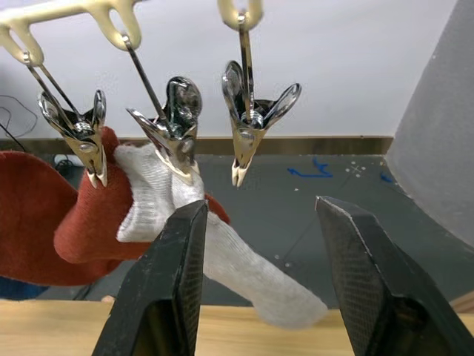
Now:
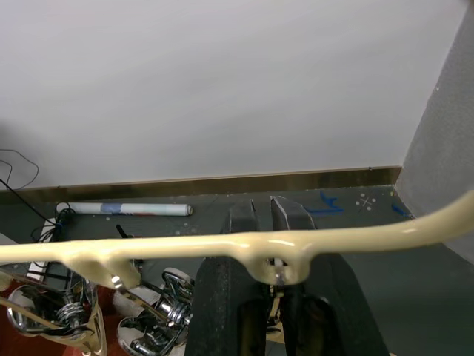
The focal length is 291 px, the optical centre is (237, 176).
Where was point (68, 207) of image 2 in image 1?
[66, 158]
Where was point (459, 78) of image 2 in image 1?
[455, 45]
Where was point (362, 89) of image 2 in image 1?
[360, 53]
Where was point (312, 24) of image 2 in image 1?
out of view
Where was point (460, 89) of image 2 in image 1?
[455, 57]
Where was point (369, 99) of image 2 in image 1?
[366, 64]
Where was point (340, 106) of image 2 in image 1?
[337, 69]
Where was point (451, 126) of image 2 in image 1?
[443, 95]
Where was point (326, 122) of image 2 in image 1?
[322, 86]
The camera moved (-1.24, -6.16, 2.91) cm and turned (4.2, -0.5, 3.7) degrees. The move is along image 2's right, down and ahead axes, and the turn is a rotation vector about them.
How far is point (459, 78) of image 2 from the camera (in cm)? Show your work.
In image 1: (455, 45)
Lens distortion: small
Corrected for the turn = (455, 45) rotated by (-4.2, 0.5, -3.7) degrees = (444, 56)
Parallax in y = 56 - 78 = -22 px
Pixels from centre = 56 - 176 = -120 px
Depth = (focal length * move down - pixels from centre * move ahead) / parallax = (291 * (-6.16) - (-120) * 2.91) / (-22) = (-1792.56 - (-349.2)) / (-22) = -1443.36 / (-22) = 65.6 cm
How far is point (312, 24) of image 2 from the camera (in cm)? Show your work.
In image 1: out of view, so can't triangulate
Depth ~ 63.2 cm
